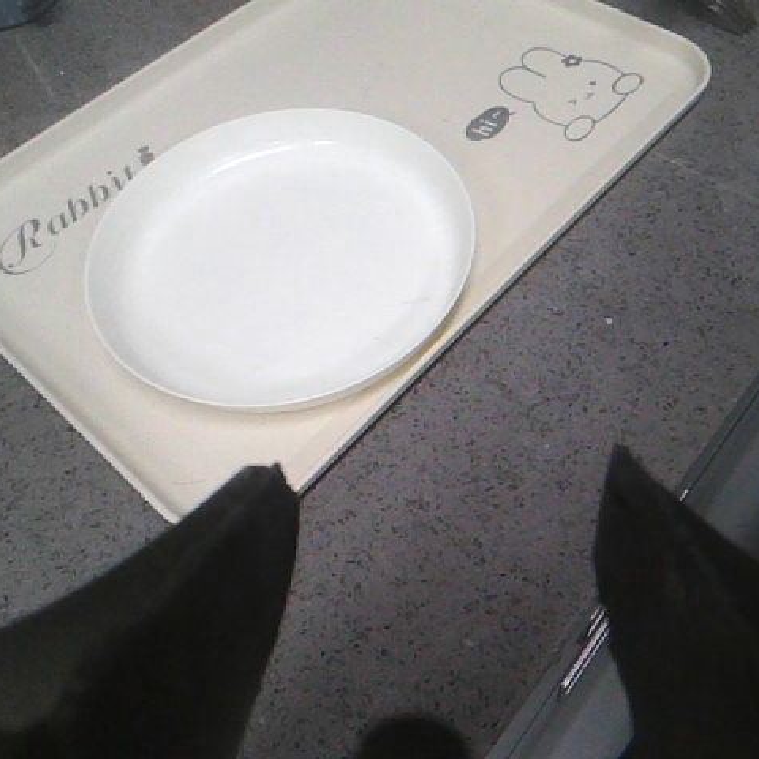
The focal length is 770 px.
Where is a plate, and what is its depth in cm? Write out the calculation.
Pixel: (275, 264)
Endpoints: (86, 281), (475, 238)
Size in the image = √((475 − 86)² + (281 − 238)²) = 391 px
Physical size ≈ 18.3 cm
Distance from the camera = focal length × physical size / size in the image = 770 × 18.3 / 391 = 36.0 cm
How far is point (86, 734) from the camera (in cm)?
6.5
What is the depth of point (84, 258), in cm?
39.6
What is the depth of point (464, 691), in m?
0.274
